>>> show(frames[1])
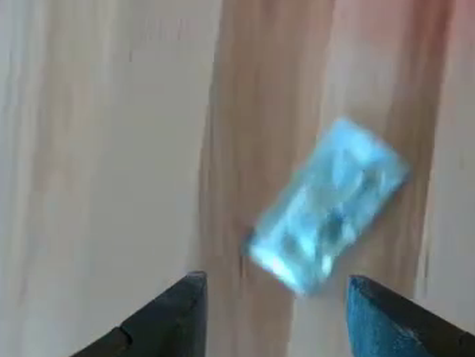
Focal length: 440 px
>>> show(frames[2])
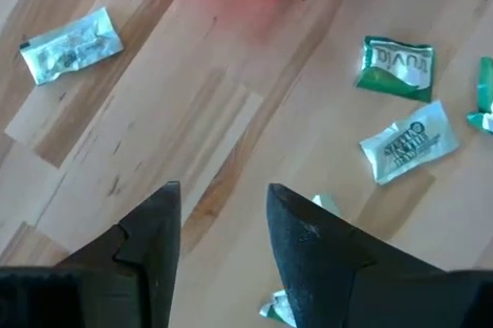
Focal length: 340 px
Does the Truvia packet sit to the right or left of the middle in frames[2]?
right

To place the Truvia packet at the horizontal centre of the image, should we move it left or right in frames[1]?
left

